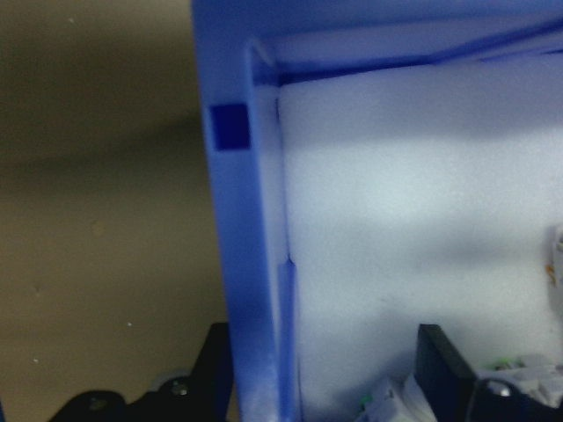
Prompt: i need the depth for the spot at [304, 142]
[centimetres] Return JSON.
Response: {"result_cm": 19.0}

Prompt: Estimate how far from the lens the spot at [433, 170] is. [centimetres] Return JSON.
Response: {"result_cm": 19.3}

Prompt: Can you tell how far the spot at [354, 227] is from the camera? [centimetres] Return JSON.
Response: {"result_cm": 20.0}

